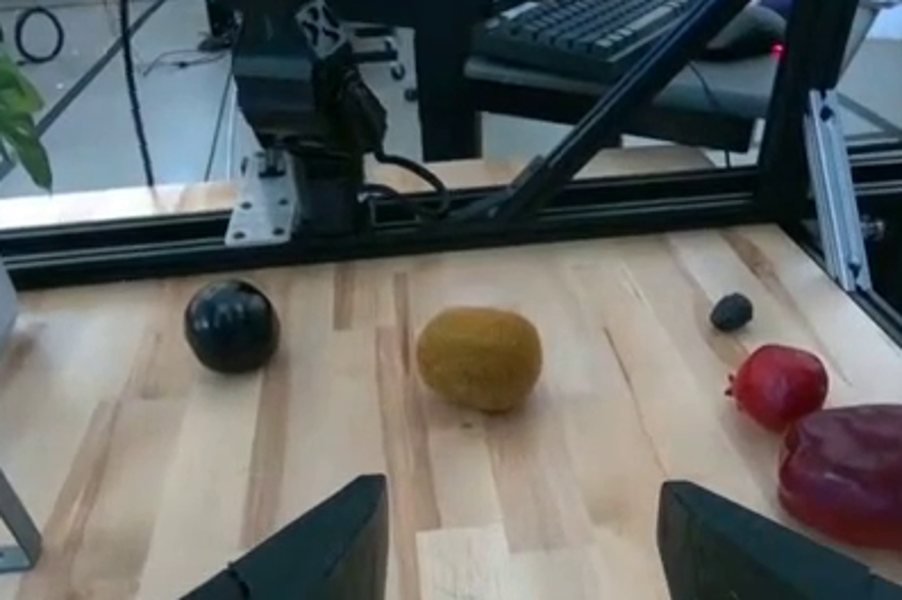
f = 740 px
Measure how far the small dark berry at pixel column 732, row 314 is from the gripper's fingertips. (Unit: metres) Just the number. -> 0.414
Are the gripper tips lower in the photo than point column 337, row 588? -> no
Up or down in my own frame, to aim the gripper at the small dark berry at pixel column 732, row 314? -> down
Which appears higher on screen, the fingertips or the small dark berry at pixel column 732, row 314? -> the small dark berry at pixel column 732, row 314
